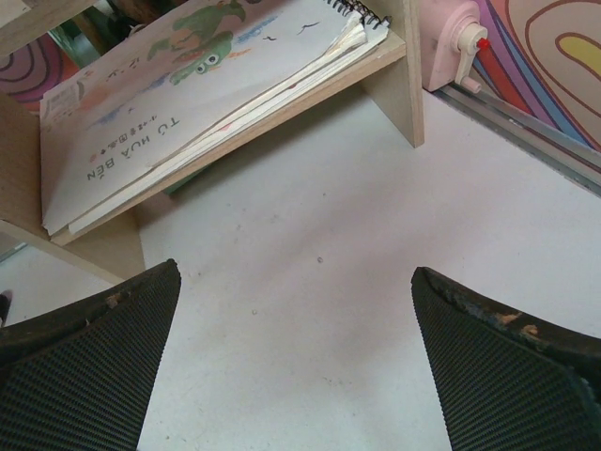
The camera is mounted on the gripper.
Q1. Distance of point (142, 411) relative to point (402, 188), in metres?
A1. roughly 0.300 metres

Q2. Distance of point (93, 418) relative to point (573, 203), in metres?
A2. roughly 0.357 metres

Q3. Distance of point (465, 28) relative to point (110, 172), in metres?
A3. roughly 0.347 metres

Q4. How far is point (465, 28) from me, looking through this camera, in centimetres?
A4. Roughly 35.6 centimetres from the viewpoint.

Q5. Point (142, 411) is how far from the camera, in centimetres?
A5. Maybe 11.6 centimetres.

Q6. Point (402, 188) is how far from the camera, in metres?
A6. The depth is 0.358 metres.

